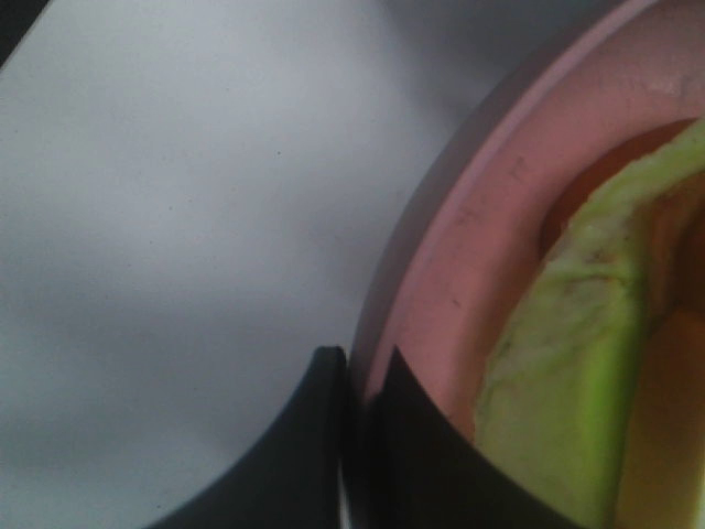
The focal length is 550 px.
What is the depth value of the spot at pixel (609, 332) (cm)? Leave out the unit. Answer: 11.0
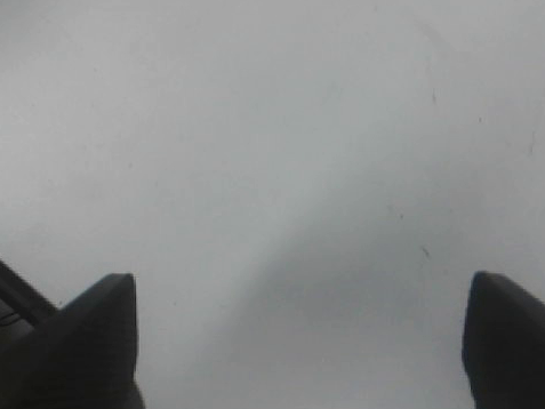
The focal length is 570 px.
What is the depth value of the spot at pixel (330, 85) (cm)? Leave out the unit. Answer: 28.9
